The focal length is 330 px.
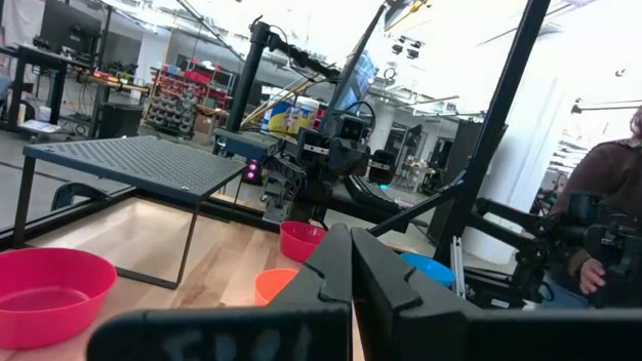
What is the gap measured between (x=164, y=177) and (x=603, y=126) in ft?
17.08

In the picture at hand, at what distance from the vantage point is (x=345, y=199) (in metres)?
0.97

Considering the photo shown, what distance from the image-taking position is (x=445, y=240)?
82.6 centimetres

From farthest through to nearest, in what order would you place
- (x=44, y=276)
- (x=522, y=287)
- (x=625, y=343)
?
(x=522, y=287), (x=44, y=276), (x=625, y=343)

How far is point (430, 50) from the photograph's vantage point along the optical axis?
4393 mm

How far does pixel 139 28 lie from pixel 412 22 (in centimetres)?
367.6

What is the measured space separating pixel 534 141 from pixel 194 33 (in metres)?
4.46

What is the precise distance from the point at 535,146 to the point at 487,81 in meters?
1.16

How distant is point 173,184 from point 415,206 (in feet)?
1.78

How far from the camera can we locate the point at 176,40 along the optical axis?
4.56 m

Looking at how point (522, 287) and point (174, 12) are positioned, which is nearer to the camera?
point (522, 287)

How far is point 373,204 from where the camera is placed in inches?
38.47

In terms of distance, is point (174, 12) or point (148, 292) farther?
point (174, 12)

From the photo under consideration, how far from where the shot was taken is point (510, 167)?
3736mm

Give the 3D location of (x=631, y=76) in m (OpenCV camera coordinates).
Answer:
(3.321, -1.114, 3.505)

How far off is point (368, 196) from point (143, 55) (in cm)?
478.4

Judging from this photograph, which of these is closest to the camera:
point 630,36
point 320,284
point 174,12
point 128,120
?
point 320,284

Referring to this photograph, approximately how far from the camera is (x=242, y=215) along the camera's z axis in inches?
28.51

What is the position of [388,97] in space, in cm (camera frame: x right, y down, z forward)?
(92.5, -113.5, 456.9)

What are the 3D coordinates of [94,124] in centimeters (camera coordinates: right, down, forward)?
(-241.0, -59.5, 352.6)

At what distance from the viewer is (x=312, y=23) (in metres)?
4.32

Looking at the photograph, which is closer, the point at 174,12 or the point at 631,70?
the point at 631,70

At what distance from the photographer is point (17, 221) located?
0.43 meters
